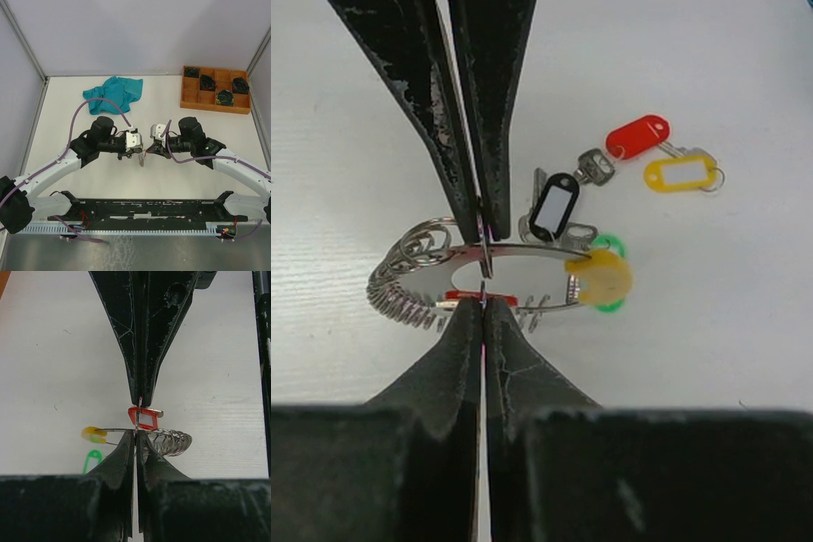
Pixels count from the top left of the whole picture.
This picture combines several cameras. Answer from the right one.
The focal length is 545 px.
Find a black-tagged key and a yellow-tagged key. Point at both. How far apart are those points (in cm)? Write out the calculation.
Black-tagged key: at (555, 206), depth ≈ 33.6 cm
Yellow-tagged key: at (680, 171), depth ≈ 35.6 cm
Difference in the image plane ≈ 8.8 cm
Depth difference = 35.6 - 33.6 = 2.0 cm
Straight-line distance = √(difference in the image plane² + depth difference²) = √(8.8² + 2.0²) = 9.0 cm
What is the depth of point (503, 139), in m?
0.12
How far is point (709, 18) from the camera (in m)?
0.40
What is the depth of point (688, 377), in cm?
31.8
